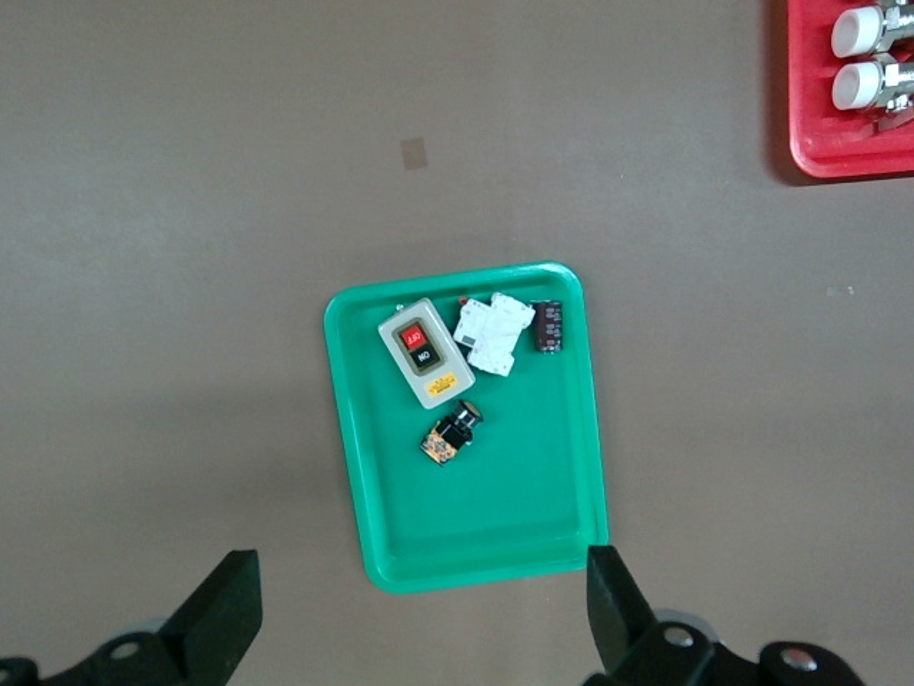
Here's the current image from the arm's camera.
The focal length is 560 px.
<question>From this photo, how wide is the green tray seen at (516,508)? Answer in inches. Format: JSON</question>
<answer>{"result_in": 10.5}</answer>
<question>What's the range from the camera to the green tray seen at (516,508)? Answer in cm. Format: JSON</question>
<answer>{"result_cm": 61.5}</answer>
